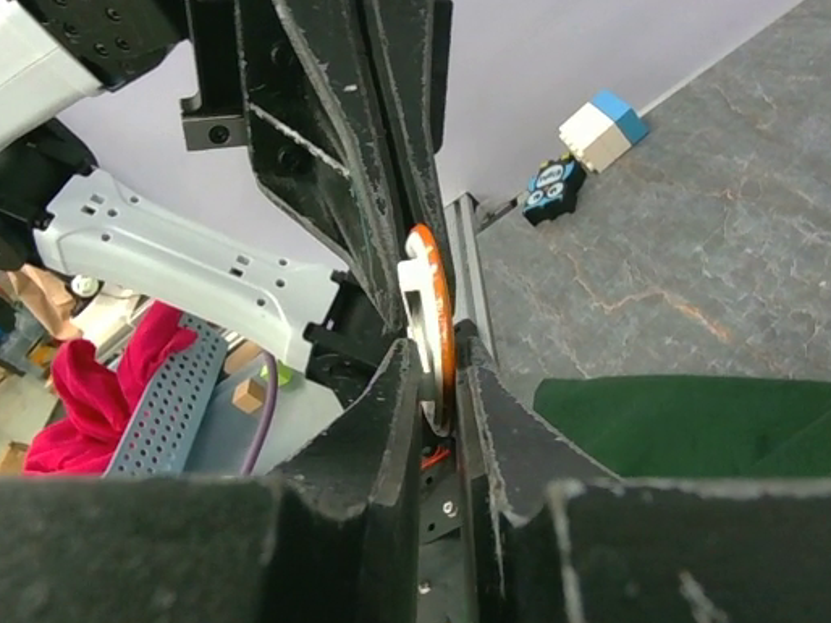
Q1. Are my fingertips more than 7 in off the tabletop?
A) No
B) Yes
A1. B

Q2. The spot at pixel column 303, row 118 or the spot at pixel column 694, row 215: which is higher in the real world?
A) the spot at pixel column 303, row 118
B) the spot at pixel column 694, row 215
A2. A

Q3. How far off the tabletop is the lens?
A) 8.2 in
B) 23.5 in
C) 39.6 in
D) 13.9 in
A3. D

